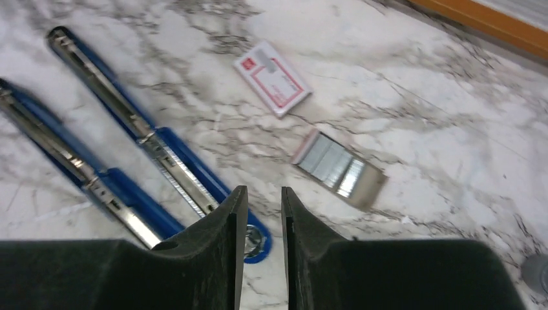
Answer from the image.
required lateral move for the small red-and-white box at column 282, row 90 = right
the small red-and-white box ahead of fingertips along the approach axis = 13.0 cm
